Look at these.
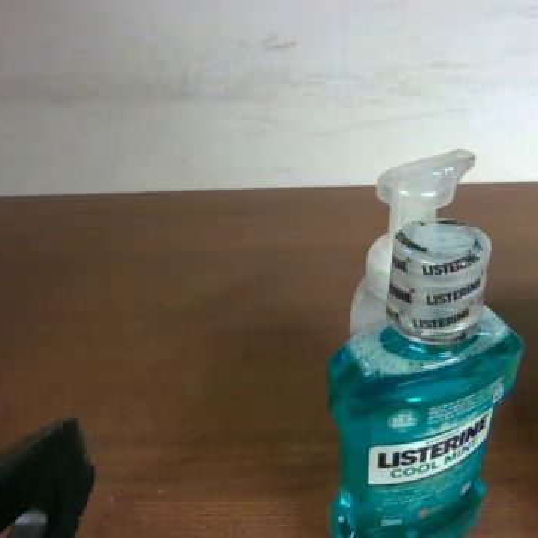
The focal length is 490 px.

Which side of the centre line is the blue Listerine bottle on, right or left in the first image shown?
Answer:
Right.
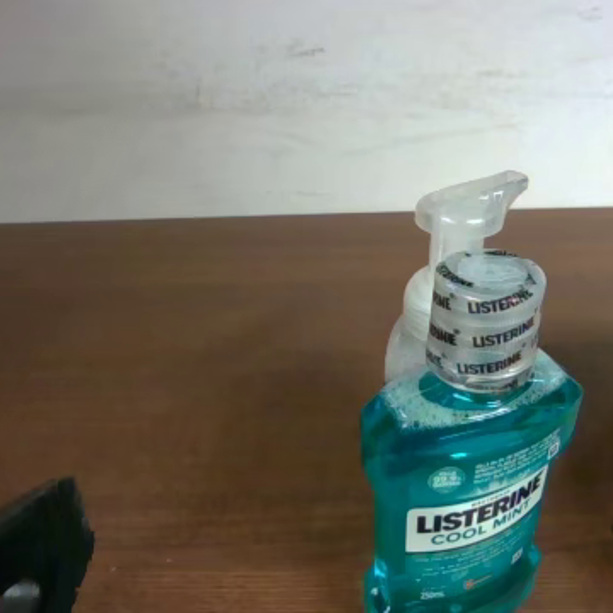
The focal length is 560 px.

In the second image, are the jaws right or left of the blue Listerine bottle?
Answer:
Left.
